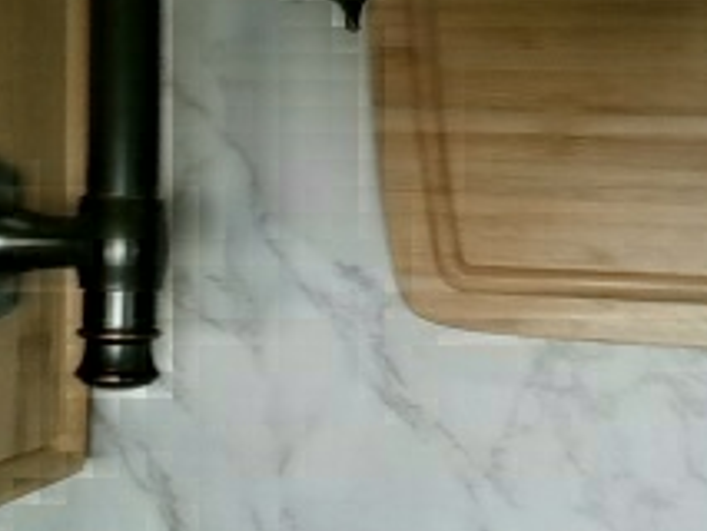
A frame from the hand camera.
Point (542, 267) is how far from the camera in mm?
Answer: Approximately 352 millimetres.
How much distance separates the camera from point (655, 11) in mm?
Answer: Approximately 342 millimetres.
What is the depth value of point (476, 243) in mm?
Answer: Approximately 355 millimetres.
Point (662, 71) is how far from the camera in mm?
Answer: Approximately 343 millimetres.
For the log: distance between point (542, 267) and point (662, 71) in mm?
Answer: Approximately 78 millimetres.
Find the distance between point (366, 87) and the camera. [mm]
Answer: Approximately 379 millimetres.
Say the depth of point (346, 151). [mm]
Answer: Approximately 381 millimetres.
